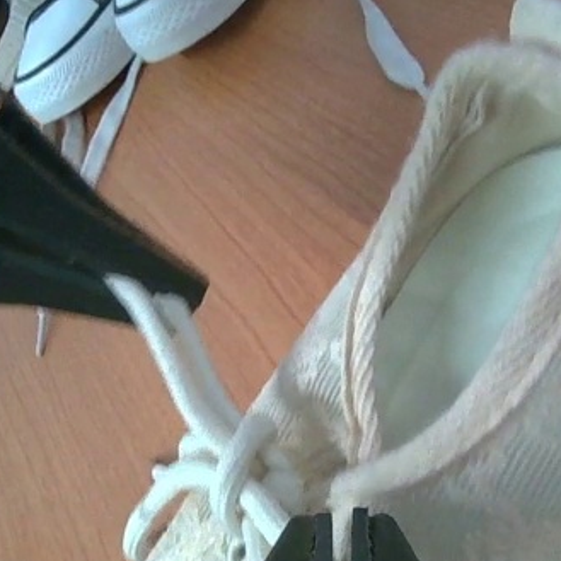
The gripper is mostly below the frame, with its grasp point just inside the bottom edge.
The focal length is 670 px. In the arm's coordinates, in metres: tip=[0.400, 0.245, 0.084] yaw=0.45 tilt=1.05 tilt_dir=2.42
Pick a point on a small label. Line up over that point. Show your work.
Small label: at (543, 16)
Going straight down, the gripper lands at: (348, 551)
Offset right in the image ≈ 0.044 m
Offset up in the image ≈ 0.062 m
Image right, in the arm's axes = (cos(yaw), sin(yaw)) = (cos(0.45), sin(0.45)) = (0.900, 0.435)
Image up, in the arm's axes = (-sin(yaw), cos(yaw)) = (-0.435, 0.900)
Move = offset right × image right + offset up × image up = 0.044 × (0.900, 0.435) + 0.062 × (-0.435, 0.900) = (0.013, 0.075) m
New position = tip + move = (0.400, 0.245) + (0.013, 0.075) = (0.413, 0.320) m
Length of the move = √(0.013² + 0.075²) = 0.076 m
Lined up to begin with (within 0.02 m)? 0.076 ≥ 0.02, so no
